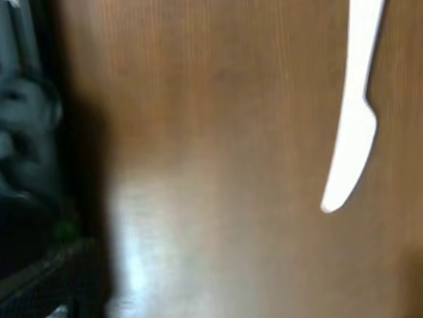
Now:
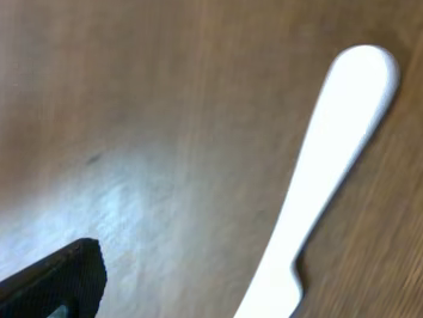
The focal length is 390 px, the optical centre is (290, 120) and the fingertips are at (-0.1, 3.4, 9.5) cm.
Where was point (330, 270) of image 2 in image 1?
[389, 99]
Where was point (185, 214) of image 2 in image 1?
[288, 92]
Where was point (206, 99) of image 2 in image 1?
[284, 8]
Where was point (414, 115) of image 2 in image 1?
out of view
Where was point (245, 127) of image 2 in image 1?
[312, 18]
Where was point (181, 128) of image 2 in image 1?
[272, 32]
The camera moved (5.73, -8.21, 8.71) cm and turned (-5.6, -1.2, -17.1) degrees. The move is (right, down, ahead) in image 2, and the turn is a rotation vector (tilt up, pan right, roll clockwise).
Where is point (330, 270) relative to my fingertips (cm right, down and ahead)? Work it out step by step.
Same point in image 1: (389, 99)
Lens distortion: small
With the camera's turn undone = (389, 99) rotated by (5.6, 1.2, 17.1) degrees = (406, 93)
Parallax in y = 93 - 270 = -177 px
Pixels from centre = 93 - 120 = -27 px
Depth = (focal length · move down - pixels from centre · move ahead) / parallax = (390 · (-8.21) - (-27) · 8.71) / (-177) = (-3201.9 - (-235.17)) / (-177) = -2966.73 / (-177) = 16.8 cm
Right of the camera = (x - centre x) · depth / focal length = (330 - 290) · 16.8 / 390 = 1.7 cm
Down from the camera = (y - centre y) · depth / focal length = (270 - 120) · 16.8 / 390 = 6.5 cm
From the fingertips = (right, down, depth) - fingertips = (1.7, 6.5, 16.8) - (-0.1, 3.4, 9.5) = (1.8, 3.1, 7.3) cm
Between the fingers? no
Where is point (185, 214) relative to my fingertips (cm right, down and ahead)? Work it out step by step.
Same point in image 1: (288, 92)
Lens distortion: small
With the camera's turn undone = (288, 92) rotated by (5.6, 1.2, 17.1) degrees = (310, 56)
Parallax in y = 56 - 214 = -158 px
Pixels from centre = 56 - 120 = -64 px
Depth = (focal length · move down - pixels from centre · move ahead) / parallax = (390 · (-8.21) - (-64) · 8.71) / (-158) = (-3201.9 - (-557.44)) / (-158) = -2644.46 / (-158) = 16.7 cm
Right of the camera = (x - centre x) · depth / focal length = (185 - 290) · 16.7 / 390 = -4.5 cm
Down from the camera = (y - centre y) · depth / focal length = (214 - 120) · 16.7 / 390 = 4.0 cm
From the fingertips = (right, down, depth) - fingertips = (-4.5, 4.0, 16.7) - (-0.1, 3.4, 9.5) = (-4.4, 0.6, 7.2) cm
Between the fingers? no
